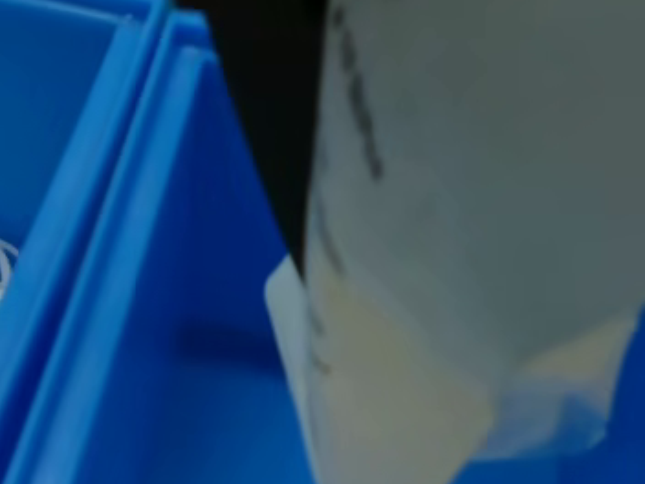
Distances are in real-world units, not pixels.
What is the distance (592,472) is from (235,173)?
0.450 ft

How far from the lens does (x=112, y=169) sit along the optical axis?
273mm

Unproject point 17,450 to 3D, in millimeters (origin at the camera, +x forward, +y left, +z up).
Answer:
(218, 58, -40)

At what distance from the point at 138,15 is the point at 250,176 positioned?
55mm

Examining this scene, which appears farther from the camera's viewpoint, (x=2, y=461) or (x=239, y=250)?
(x=239, y=250)

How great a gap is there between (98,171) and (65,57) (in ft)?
0.200

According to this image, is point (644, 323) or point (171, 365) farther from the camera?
point (171, 365)

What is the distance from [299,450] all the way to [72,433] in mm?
149

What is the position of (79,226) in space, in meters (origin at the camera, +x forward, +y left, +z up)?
(0.256, 0.054, 0.003)

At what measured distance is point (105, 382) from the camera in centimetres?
23.4

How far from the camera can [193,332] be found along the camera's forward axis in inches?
15.08

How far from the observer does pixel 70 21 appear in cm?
30.4

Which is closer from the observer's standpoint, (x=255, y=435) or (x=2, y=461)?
(x=2, y=461)

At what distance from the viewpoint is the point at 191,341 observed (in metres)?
0.383

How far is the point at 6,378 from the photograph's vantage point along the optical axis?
0.228 metres

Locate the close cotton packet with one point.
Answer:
(517, 156)

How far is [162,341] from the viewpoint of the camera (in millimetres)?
324

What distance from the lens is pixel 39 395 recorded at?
0.740 ft
